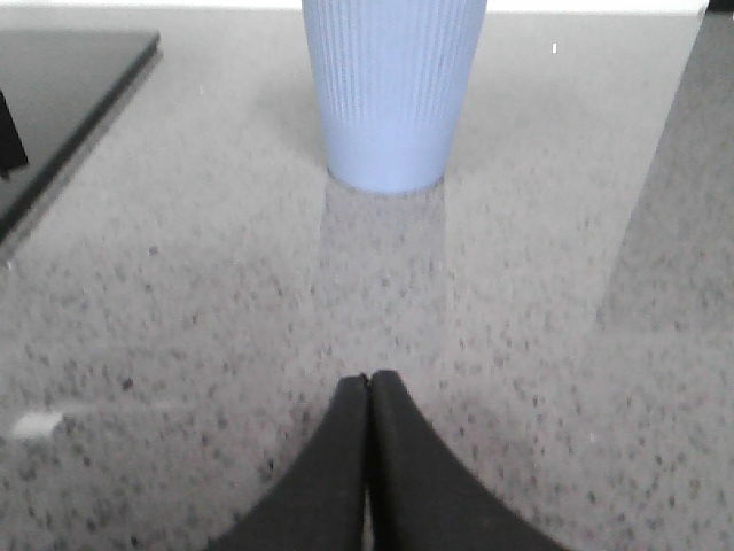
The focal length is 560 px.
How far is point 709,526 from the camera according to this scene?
0.13 m

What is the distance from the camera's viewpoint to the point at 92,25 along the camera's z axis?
45.2 centimetres

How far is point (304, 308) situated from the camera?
0.626 ft

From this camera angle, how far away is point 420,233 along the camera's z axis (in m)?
0.23

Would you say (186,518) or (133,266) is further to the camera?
(133,266)

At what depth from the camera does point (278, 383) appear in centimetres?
16.4

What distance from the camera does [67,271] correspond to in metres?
0.20

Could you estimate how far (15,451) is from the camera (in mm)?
144

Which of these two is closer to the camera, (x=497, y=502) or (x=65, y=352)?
(x=497, y=502)

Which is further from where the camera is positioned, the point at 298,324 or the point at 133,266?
the point at 133,266

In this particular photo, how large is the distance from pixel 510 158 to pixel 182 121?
179 mm

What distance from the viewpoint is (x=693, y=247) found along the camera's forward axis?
0.23 meters

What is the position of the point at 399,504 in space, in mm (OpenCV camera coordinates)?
(3, 30, 70)

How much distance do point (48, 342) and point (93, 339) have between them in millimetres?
13

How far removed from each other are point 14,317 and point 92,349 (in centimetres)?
3.4

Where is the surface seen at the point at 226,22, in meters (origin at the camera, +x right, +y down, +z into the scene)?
(-0.121, -0.200, 0.470)

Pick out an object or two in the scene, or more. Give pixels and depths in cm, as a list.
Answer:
- pale blue ribbed cup (392, 93): 21.9 cm

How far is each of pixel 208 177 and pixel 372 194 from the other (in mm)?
78
